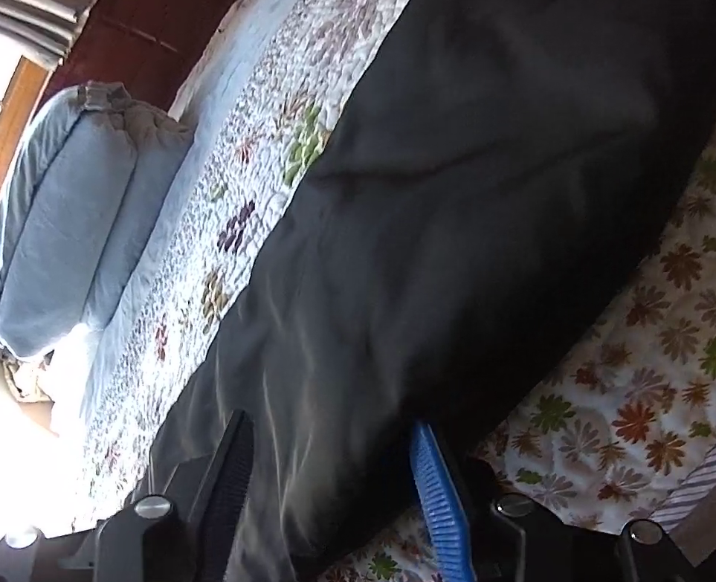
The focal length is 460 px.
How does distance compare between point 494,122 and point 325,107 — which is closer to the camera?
point 494,122

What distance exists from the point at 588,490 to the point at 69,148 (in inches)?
47.49

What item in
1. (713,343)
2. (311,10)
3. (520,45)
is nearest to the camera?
(713,343)

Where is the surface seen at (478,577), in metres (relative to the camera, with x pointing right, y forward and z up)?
(0.021, 0.064, -0.047)

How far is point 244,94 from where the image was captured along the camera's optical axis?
70.9 centimetres

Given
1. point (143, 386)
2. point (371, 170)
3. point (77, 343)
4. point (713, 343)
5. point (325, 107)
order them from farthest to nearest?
point (77, 343), point (143, 386), point (325, 107), point (371, 170), point (713, 343)

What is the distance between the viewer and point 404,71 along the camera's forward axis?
209 millimetres

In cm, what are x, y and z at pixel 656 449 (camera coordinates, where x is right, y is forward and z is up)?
(9.9, 12.1, -5.1)

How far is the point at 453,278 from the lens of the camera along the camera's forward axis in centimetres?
14.3

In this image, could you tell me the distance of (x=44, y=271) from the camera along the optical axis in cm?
98.5

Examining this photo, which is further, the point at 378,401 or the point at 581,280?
the point at 378,401

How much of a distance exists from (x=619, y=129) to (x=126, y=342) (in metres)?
1.028

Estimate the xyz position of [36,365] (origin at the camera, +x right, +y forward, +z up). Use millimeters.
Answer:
(-1579, 1836, -360)

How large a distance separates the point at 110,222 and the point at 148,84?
102.4 cm

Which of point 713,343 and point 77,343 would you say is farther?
point 77,343

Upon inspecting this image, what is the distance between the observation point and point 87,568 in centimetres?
5.9

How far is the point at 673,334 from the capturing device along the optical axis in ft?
0.410

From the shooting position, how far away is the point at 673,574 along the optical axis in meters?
0.053

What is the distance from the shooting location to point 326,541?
0.570 ft

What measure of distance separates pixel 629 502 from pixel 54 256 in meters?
1.227

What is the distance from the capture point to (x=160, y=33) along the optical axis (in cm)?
160.0

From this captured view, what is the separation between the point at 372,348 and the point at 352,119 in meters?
0.140

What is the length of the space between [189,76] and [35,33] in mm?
762
